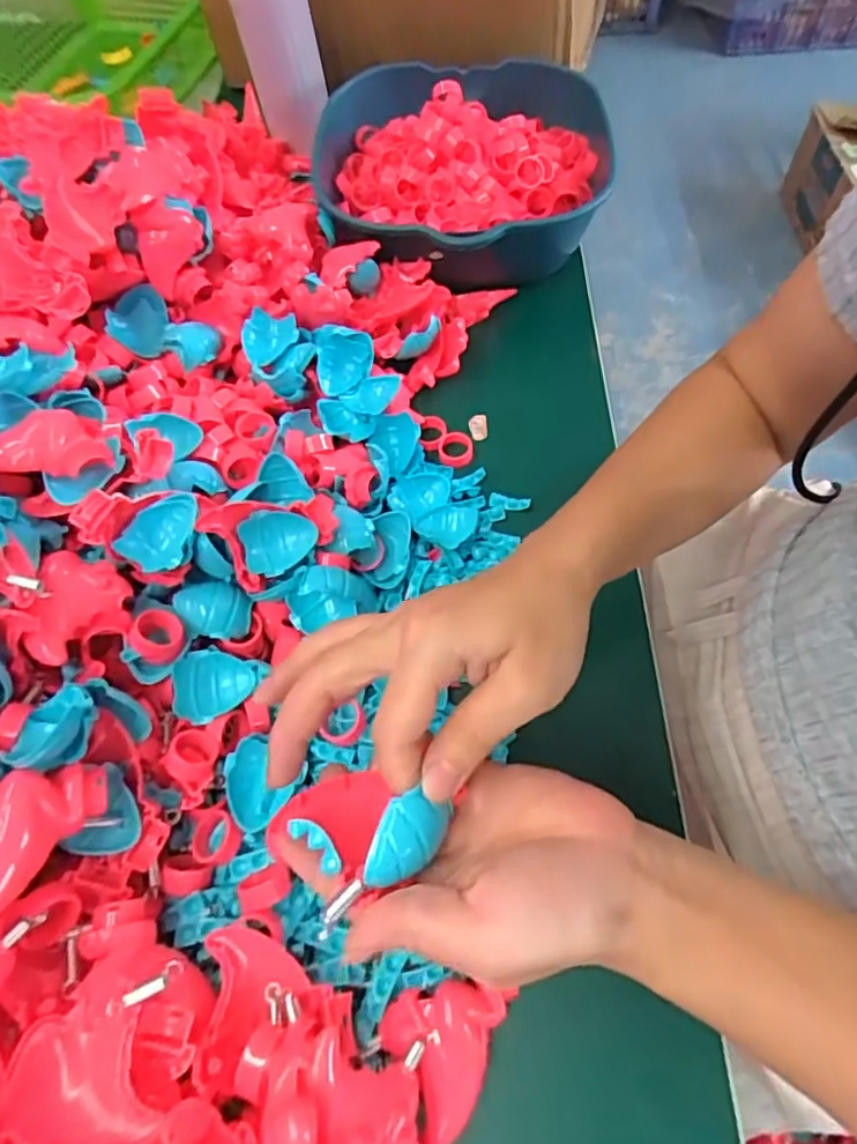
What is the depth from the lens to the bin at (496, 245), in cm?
59.7
